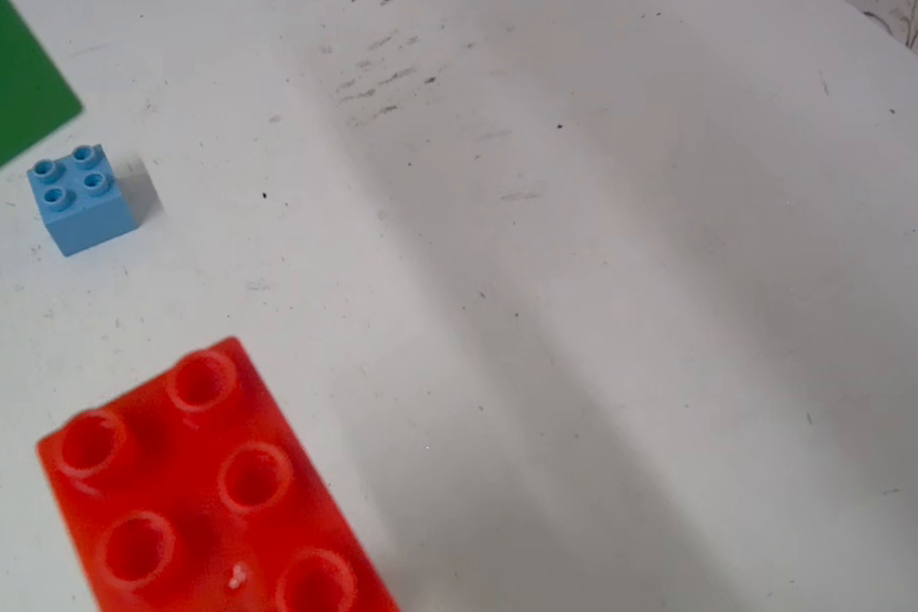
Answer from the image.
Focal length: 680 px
Prompt: hey, quick one: if someone slid the red eight-stud brick @ [248, 603] over to the small blue brick @ [81, 198], would it be getting closer to the camera or farther from it? Answer in JSON.
Response: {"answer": "farther"}

Prompt: Left or right: which way does the small blue brick @ [81, 198] travel to reach the red eight-stud brick @ [248, 603] in this shot? Answer in JSON.
Response: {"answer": "right"}

Prompt: Direction in the image for moving the small blue brick @ [81, 198] to the red eight-stud brick @ [248, 603]? Answer up or down. Answer in JSON.
Response: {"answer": "down"}

Prompt: Does the small blue brick @ [81, 198] have a width larger than 1.5cm? Answer in JSON.
Response: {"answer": true}

